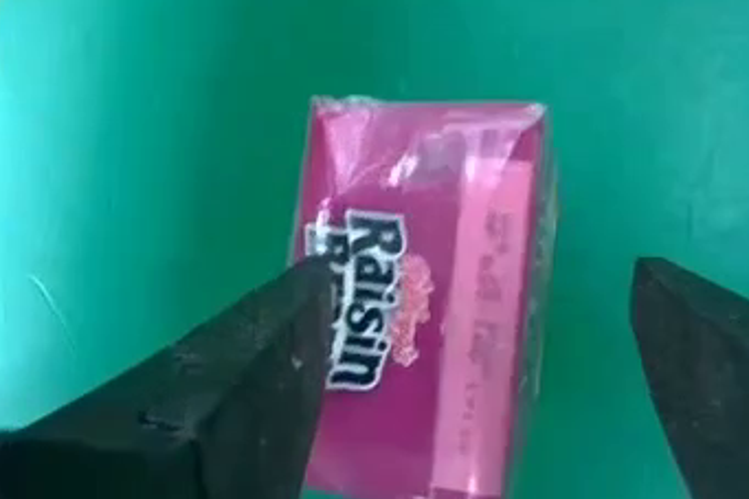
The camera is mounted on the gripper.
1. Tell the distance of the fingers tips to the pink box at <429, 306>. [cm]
That's about 1.4 cm.
